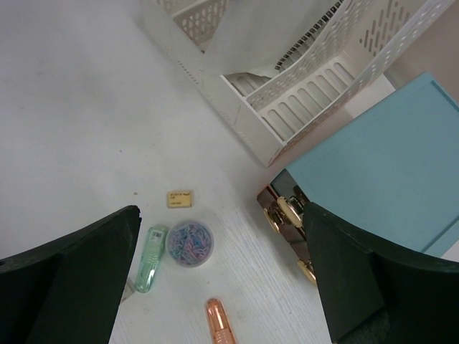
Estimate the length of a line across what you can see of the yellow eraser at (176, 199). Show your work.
Physical size ≈ 3.4 cm
Edge pixels: (167, 199), (191, 199)
Size in the image = 191 − 167 = 24 px
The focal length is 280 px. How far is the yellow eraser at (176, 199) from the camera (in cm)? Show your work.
Depth = focal length × physical size ÷ size in the image = 280 × 3.4 ÷ 24 = 39.7 cm
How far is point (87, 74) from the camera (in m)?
0.453
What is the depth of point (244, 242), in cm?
40.4
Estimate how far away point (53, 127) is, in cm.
42.1
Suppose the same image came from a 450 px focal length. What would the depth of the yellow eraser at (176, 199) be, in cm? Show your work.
Depth = focal length × physical size ÷ size in the image = 450 × 3.4 ÷ 24 = 63.8 cm
